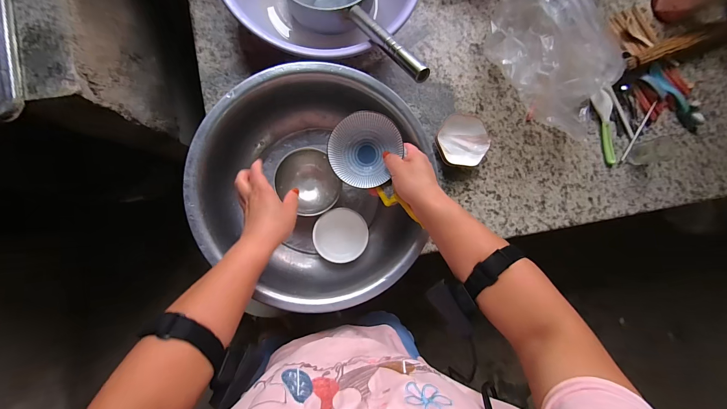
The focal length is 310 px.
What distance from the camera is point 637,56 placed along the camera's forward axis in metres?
0.641

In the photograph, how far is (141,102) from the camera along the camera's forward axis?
1.992 feet

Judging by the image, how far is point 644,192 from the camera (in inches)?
26.54

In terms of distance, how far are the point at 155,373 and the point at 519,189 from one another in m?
0.648

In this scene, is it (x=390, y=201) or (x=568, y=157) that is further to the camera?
(x=568, y=157)

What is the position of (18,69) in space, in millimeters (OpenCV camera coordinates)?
(-512, -200, 459)

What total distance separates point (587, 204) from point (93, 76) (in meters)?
0.942

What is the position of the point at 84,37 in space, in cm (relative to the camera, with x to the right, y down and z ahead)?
(-44.1, -26.3, 48.9)

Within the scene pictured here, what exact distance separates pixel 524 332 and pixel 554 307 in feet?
0.129

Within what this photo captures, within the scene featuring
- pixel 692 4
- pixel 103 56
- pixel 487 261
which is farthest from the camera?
pixel 692 4

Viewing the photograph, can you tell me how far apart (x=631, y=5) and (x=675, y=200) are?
1.463 feet

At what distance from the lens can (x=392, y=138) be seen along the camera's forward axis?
1.537ft

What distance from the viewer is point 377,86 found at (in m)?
0.496

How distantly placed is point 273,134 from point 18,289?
90.5cm

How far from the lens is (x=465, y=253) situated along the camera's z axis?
377mm

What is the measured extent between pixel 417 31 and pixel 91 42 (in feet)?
1.873

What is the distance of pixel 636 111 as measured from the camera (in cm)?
67.4

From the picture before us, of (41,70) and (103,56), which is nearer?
(41,70)

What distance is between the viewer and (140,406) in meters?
0.257

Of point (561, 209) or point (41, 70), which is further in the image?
point (561, 209)

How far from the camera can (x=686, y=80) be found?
0.692 m

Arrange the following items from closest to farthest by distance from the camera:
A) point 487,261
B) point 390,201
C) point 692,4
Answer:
point 487,261
point 390,201
point 692,4

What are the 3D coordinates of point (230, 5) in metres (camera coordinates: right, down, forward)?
(-0.205, -0.306, 0.476)
